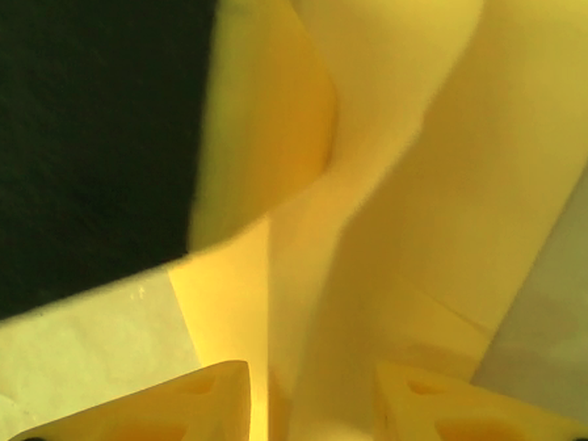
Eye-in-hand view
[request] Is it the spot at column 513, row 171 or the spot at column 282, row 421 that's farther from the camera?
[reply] the spot at column 282, row 421
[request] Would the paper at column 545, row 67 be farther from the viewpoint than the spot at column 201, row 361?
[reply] no
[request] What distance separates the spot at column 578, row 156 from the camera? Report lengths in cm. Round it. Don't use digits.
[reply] nine centimetres
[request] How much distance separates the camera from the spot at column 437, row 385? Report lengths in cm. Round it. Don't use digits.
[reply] eight centimetres
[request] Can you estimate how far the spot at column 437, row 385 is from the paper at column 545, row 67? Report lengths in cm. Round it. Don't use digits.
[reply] six centimetres
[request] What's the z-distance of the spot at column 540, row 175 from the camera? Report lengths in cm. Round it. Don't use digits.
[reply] nine centimetres
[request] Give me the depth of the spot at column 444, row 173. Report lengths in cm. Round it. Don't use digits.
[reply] ten centimetres
